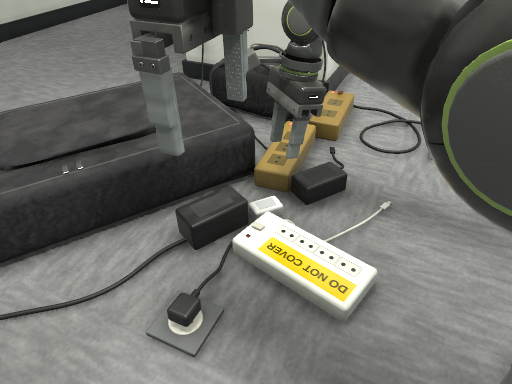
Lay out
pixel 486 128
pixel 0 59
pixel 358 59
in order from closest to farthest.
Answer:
pixel 486 128
pixel 358 59
pixel 0 59

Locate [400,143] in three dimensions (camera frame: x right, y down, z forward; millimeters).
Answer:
(363, -122, 959)

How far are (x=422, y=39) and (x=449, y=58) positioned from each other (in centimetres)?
1.5

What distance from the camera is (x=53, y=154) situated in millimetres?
686

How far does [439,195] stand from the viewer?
79.0 centimetres

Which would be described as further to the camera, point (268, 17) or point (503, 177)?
point (268, 17)

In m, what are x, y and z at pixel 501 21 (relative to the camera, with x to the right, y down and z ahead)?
(0.069, -0.048, 0.107)

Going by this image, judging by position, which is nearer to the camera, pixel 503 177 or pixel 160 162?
pixel 503 177

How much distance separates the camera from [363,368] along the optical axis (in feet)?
1.654

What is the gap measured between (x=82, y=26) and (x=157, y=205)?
1.614 m

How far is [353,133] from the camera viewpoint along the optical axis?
100.5 cm

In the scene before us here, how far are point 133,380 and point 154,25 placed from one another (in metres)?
0.437

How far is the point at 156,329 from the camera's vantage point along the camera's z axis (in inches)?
21.52

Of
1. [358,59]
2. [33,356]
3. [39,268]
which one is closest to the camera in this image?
[358,59]

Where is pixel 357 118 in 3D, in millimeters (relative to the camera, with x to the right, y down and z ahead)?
(285, -206, 1072)

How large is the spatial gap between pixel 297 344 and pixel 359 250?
0.216 m

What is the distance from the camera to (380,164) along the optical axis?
886 mm

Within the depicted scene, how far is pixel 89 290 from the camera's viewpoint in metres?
0.616

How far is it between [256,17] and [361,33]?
107.6 cm

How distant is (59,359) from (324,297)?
378 millimetres

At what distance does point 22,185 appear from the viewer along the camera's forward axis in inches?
25.01

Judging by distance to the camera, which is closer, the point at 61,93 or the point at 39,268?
the point at 39,268

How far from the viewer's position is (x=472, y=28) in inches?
4.55
